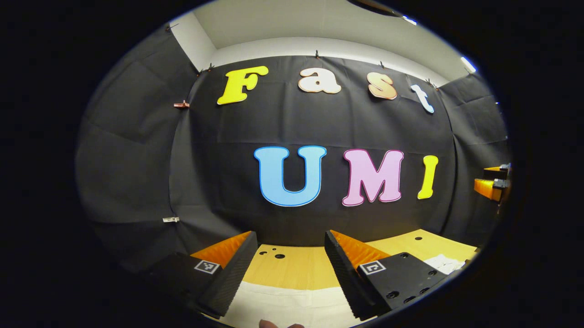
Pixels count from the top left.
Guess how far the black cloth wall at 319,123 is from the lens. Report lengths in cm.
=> ~67.2 centimeters
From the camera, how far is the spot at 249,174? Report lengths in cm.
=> ~69.7 centimeters
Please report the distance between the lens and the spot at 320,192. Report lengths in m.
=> ~0.681 meters
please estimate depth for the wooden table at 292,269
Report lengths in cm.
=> ~52.1 centimeters
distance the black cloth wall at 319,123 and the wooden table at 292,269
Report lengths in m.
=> ~0.805 meters
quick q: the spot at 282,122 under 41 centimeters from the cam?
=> No
